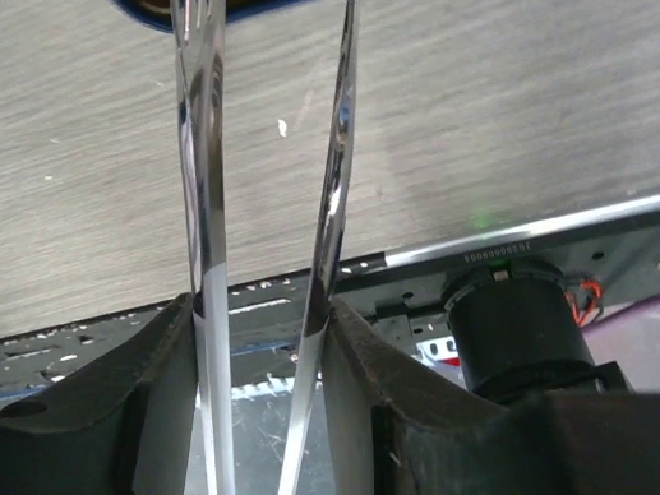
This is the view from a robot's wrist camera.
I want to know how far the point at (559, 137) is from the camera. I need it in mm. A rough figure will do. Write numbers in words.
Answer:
Two hundred fifty-four millimetres.
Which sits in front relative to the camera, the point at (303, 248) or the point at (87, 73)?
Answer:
The point at (87, 73).
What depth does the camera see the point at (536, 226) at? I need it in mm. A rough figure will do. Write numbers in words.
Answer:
Three hundred one millimetres.
